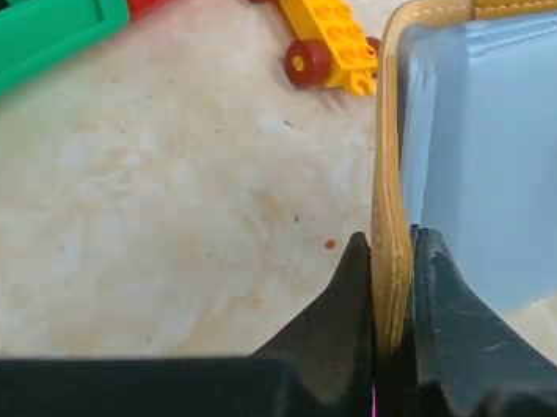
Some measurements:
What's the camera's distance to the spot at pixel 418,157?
The spot at pixel 418,157 sits about 14.7cm away.
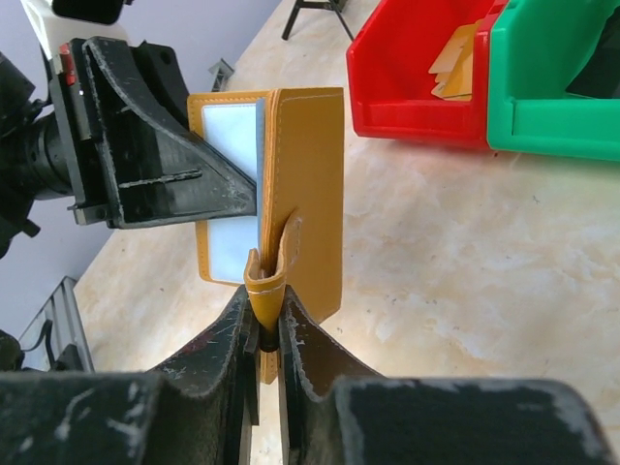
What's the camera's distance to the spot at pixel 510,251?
The spot at pixel 510,251 sits about 25.4cm away.
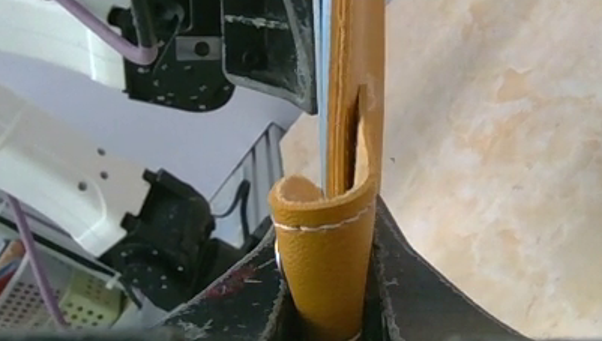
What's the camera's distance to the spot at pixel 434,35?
The spot at pixel 434,35 sits about 59.2cm away.
